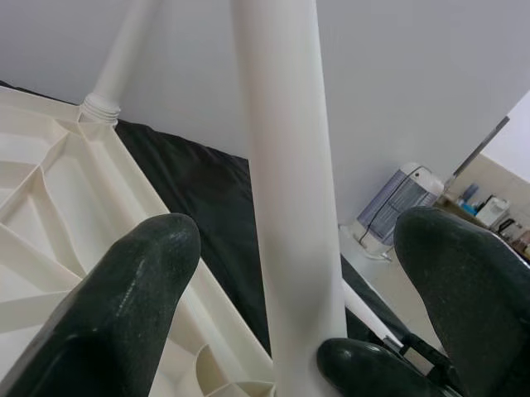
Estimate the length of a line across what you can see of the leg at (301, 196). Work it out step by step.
Actual span ~ 3.3 cm
Edge pixels: (253, 201), (334, 193)
Span in pixels = sqrt((334 - 253)**2 + (201 - 193)**2) = 81 px
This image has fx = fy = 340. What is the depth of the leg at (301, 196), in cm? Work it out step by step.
Distance = focal length * actual span / span in pixels = 340 * 3.3 / 81 = 13.9 cm
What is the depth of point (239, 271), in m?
0.44
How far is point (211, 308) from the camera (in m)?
0.34
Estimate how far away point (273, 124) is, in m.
0.14
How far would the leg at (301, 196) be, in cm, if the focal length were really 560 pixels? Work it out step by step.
Distance = focal length * actual span / span in pixels = 560 * 3.3 / 81 = 22.8 cm
